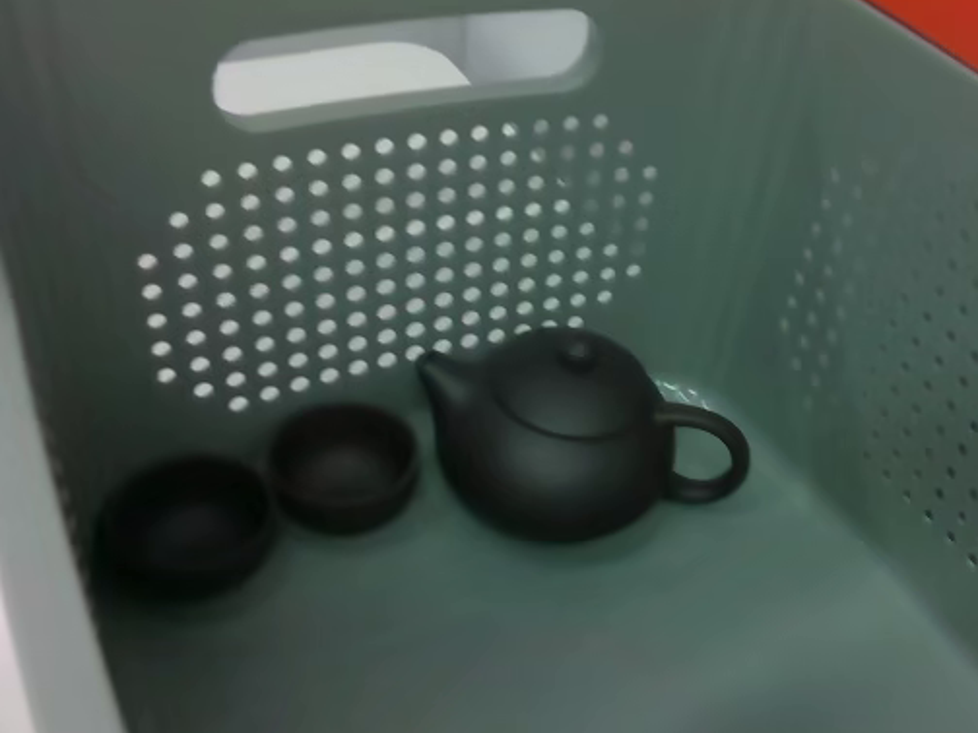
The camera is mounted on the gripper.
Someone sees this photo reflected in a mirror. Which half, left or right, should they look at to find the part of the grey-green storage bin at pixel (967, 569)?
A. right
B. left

B

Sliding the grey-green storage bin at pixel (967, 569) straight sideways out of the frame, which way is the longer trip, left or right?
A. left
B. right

A

